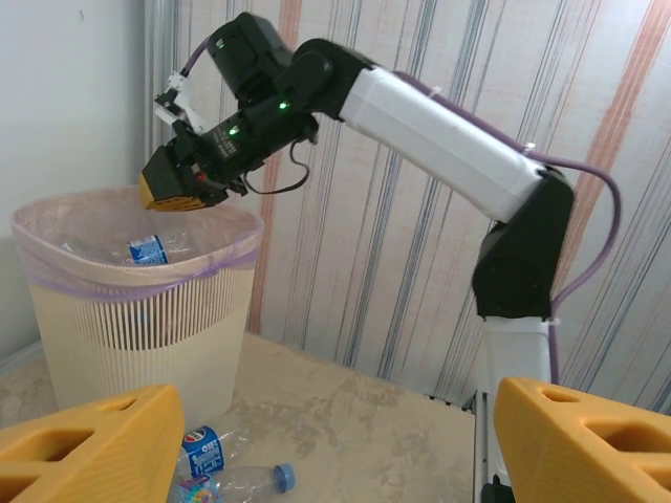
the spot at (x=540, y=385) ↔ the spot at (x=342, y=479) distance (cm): 55
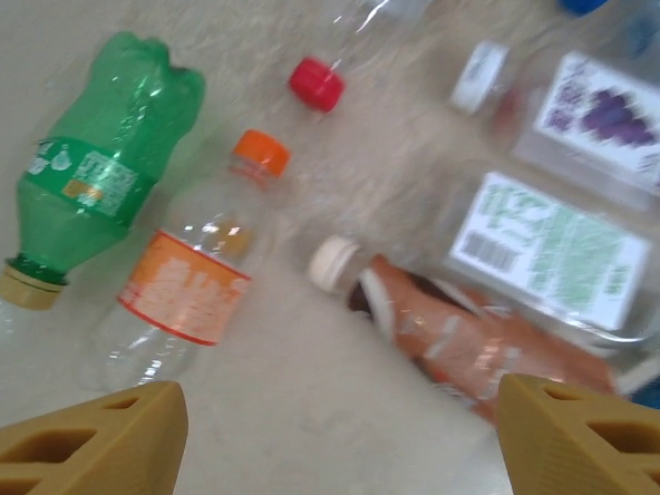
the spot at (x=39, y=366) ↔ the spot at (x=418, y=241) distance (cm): 24
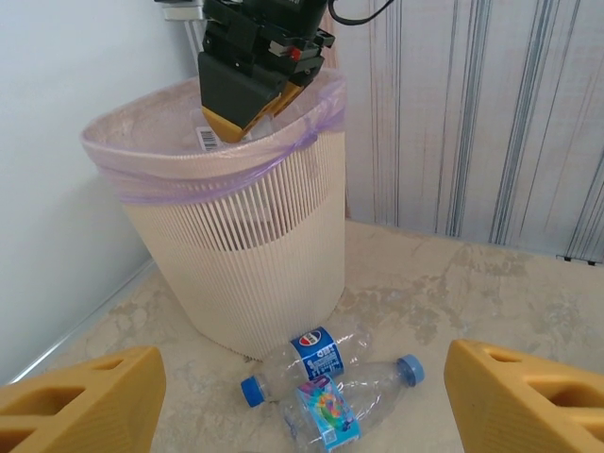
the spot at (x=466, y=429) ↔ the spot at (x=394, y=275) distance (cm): 50
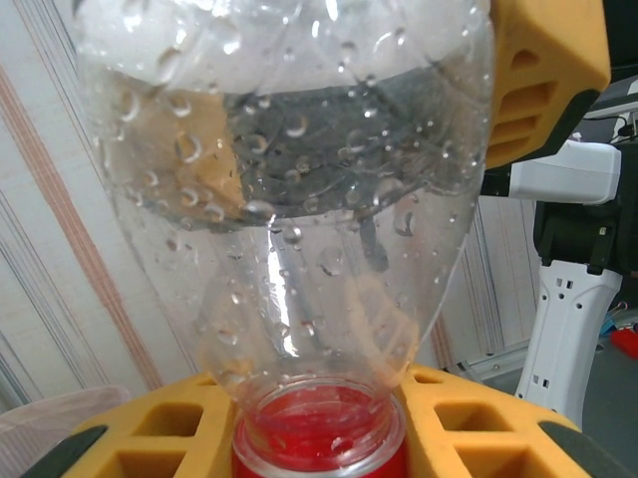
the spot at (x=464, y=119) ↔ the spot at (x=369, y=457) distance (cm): 6
